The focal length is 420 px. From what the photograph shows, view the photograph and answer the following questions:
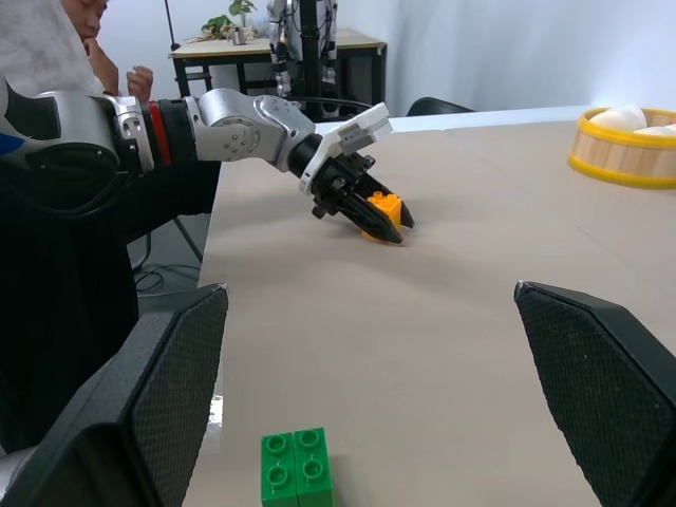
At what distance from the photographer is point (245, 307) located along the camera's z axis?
33.3 centimetres

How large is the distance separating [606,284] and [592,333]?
0.32 metres

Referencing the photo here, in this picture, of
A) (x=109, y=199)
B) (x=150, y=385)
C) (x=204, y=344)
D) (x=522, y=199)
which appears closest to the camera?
(x=150, y=385)

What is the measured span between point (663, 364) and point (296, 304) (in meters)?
0.28

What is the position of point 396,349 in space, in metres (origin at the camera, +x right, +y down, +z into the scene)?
(0.045, 0.066, 0.288)

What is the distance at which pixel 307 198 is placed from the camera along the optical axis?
0.50 m

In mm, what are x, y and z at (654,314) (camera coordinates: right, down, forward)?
(242, 45, 309)

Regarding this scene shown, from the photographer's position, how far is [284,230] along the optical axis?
0.44m

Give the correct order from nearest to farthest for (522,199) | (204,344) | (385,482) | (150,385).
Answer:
(150,385)
(204,344)
(385,482)
(522,199)

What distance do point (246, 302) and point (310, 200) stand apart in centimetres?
19.7

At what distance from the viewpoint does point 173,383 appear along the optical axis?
0.07 metres

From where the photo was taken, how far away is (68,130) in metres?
0.32

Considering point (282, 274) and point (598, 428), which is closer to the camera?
point (598, 428)

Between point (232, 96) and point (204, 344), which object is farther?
point (232, 96)

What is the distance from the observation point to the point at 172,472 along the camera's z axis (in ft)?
0.21

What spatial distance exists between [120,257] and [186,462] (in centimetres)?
87.3

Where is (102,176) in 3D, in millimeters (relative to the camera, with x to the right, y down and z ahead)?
(-194, -65, 353)

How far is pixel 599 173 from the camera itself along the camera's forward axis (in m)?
0.54

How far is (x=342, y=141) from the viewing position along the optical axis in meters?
0.39

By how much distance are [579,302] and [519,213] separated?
419 mm

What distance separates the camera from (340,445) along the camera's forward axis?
0.742 feet

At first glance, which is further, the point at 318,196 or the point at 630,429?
the point at 318,196

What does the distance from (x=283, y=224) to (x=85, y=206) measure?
0.19 metres
